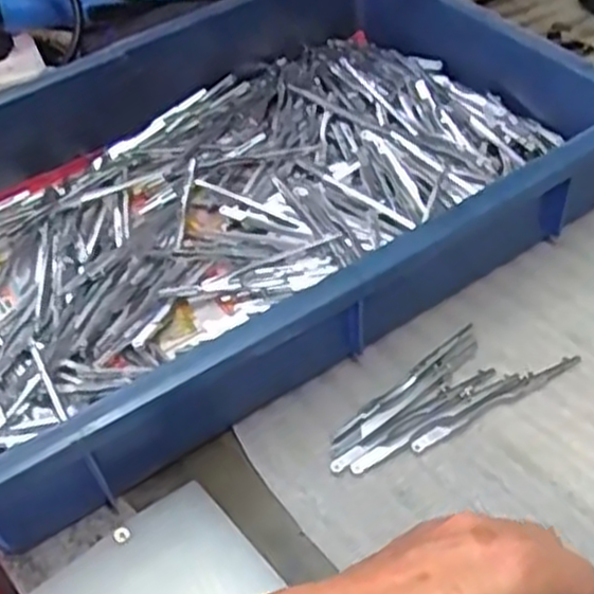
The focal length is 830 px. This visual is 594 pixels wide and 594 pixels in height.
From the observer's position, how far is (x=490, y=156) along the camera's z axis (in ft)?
1.75

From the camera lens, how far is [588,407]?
427 millimetres

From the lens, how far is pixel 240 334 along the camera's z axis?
1.265ft

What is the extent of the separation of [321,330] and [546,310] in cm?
14.5

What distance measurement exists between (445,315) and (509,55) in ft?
0.64

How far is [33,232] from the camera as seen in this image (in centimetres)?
56.3

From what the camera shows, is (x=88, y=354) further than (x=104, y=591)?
Yes

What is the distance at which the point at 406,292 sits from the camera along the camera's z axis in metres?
0.45

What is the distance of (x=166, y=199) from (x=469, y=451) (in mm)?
276

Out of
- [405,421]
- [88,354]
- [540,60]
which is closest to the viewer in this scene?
[405,421]

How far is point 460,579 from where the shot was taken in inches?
11.34

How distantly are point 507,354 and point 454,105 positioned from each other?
7.81 inches

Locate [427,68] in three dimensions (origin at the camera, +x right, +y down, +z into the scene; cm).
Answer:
(9.7, -17.0, 61.6)

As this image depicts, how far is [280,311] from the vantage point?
1.287 feet

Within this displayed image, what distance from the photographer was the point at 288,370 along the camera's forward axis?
431mm

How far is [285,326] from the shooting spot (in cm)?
39.2

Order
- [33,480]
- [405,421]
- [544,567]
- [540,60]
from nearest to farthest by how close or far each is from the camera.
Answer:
1. [544,567]
2. [33,480]
3. [405,421]
4. [540,60]

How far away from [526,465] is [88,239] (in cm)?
30.9

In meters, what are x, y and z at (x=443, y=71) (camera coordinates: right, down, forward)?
(0.107, -0.166, 0.610)

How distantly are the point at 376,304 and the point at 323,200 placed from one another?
123 millimetres

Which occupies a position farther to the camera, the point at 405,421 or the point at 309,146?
the point at 309,146

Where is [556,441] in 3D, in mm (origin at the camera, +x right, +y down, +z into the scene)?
(130, 72, 415)

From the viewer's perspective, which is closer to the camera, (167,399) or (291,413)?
(167,399)
